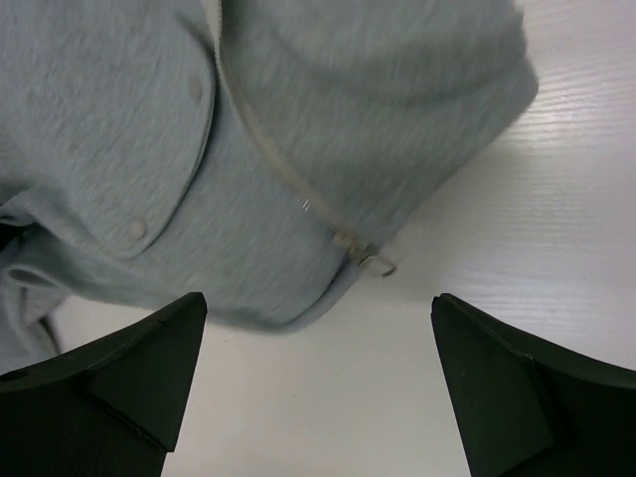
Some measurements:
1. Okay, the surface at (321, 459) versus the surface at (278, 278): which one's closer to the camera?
surface at (278, 278)
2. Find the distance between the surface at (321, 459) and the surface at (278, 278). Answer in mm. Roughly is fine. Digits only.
200
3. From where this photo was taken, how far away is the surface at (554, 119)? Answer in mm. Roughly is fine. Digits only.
212
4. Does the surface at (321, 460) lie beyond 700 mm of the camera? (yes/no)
No.
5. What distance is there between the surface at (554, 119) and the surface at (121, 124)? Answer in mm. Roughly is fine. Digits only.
258
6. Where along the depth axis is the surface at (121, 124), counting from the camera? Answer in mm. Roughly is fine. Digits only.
248
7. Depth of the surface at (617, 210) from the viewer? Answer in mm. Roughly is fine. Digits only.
214
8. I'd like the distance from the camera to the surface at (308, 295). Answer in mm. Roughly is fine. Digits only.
259
